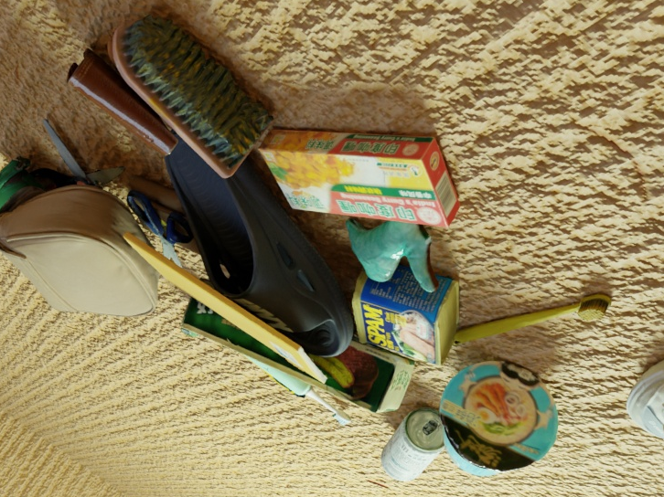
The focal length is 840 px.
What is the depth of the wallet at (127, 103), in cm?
72.2
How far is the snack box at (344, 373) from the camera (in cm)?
92.2
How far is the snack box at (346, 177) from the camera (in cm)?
68.5
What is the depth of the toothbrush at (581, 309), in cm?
74.7
